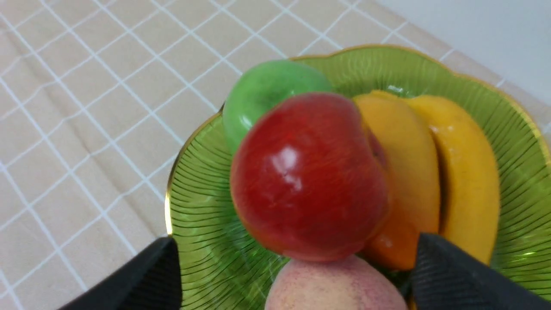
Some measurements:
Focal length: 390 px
Straight-line distance, the surface at (3,91) to the surface at (134,115): 109 mm.
From the viewpoint of this photo, the surface at (83,68) is 317 mm away.
The distance between the camera and the surface at (513,69) comes out to 296 mm.
Measured from the camera, the surface at (3,91) is 309 mm away.
